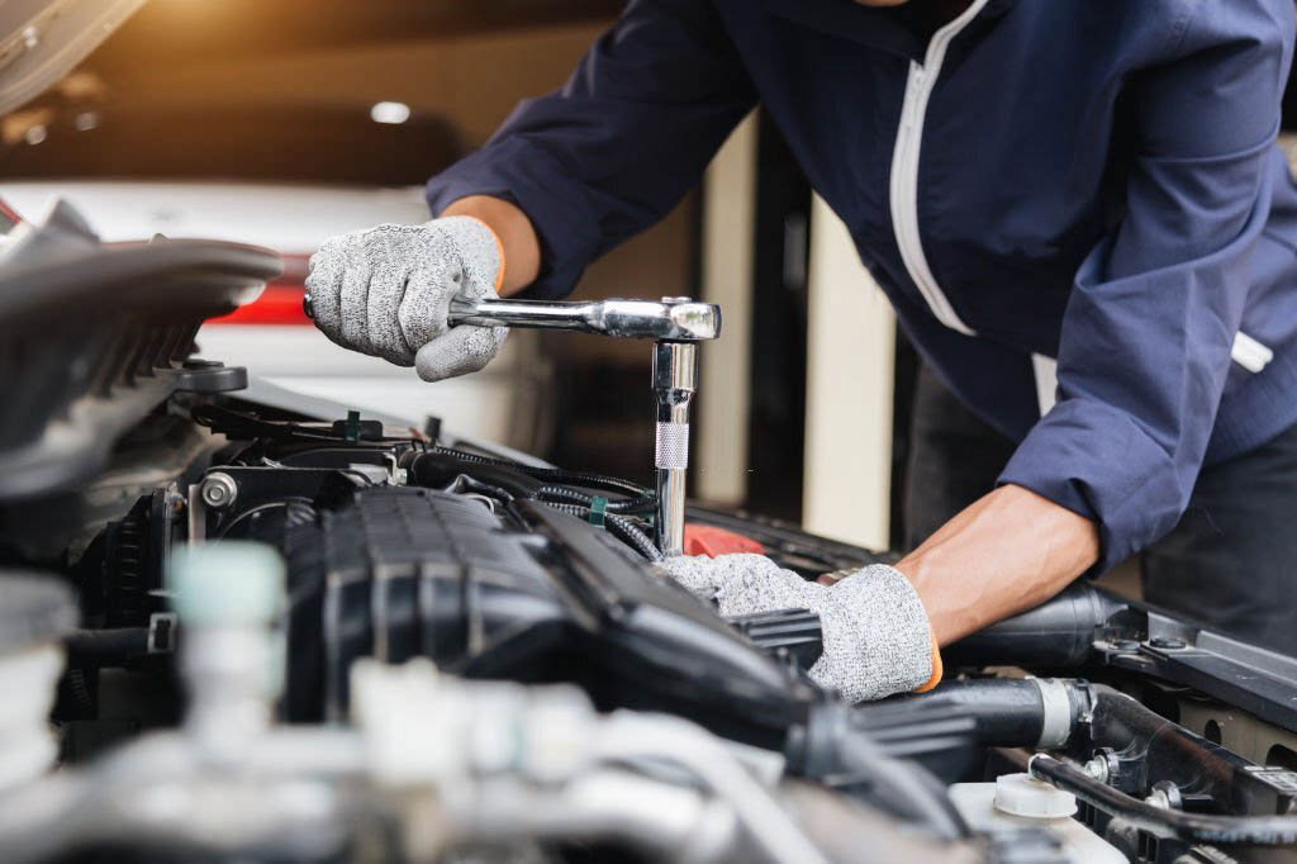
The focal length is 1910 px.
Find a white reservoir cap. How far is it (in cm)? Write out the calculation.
Location: (1031, 798)
Endpoints: (994, 791), (1075, 807)
Apparent span = √((1075 - 994)² + (807 - 791)²) = 83 px
Physical span ≈ 5.3 cm
Depth = focal length × physical span / apparent span = 1910 × 5.3 / 83 = 122.0 cm
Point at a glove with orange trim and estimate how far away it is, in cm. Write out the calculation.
Location: (846, 613)
Endpoints: (666, 559), (939, 663)
Apparent span = √((939 - 666)² + (663 - 559)²) = 292 px
Physical span ≈ 20.0 cm
Depth = focal length × physical span / apparent span = 1910 × 20.0 / 292 = 130.8 cm
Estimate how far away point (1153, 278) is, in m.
1.533
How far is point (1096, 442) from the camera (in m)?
1.501
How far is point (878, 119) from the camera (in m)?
1.770
